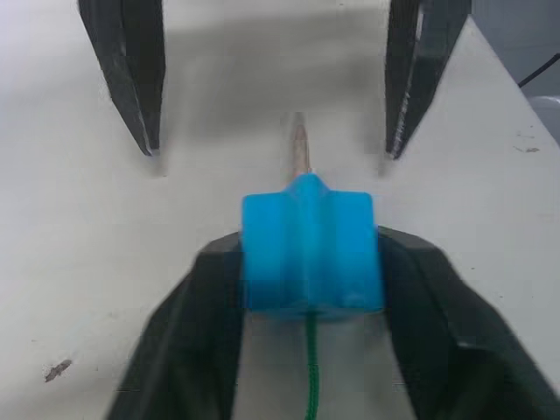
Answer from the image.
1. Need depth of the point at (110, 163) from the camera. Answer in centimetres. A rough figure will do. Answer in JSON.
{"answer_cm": 12}
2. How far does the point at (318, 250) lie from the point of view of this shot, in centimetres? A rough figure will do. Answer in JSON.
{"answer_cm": 8}
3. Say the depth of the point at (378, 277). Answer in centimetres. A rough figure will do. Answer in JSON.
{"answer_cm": 8}
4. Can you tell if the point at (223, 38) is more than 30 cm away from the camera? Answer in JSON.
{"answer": false}
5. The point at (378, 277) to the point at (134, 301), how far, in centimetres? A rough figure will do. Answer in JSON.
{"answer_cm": 7}
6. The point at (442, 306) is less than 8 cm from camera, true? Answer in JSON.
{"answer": true}
